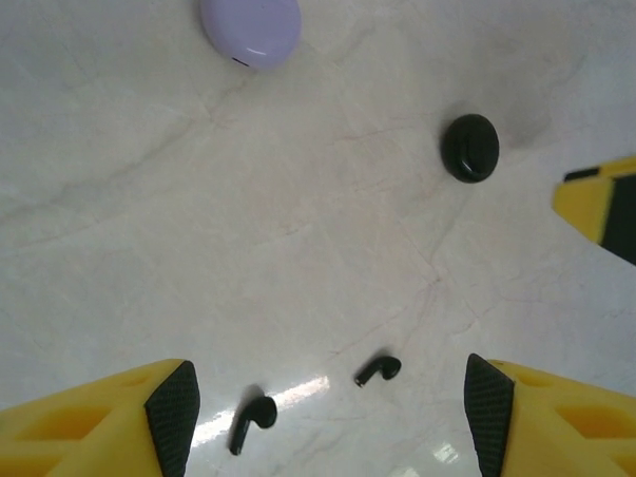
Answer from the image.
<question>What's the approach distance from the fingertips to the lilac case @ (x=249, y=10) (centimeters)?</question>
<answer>It's 14.8cm.</answer>
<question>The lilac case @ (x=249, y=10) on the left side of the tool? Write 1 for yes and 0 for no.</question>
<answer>1</answer>
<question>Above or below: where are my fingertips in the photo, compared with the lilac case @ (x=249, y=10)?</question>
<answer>In the photo, the fingertips are below the lilac case @ (x=249, y=10).</answer>
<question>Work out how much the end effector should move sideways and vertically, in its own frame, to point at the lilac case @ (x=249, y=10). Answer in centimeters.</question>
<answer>It's 3.8cm to the left and 7.8cm up in the gripper's frame.</answer>
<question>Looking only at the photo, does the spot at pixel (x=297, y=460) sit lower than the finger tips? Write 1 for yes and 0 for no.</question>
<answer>1.</answer>
